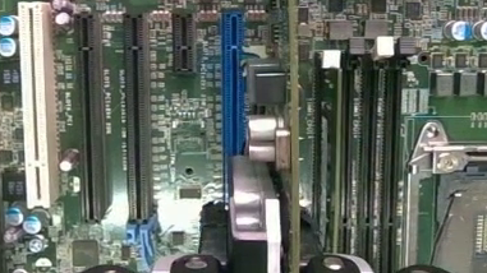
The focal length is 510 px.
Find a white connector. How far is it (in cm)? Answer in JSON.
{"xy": [40, 115], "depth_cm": 20.5}
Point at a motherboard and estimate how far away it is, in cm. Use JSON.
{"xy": [451, 29], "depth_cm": 20.8}
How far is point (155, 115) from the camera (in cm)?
21.8
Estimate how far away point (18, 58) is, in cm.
21.3
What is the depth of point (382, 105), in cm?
21.7
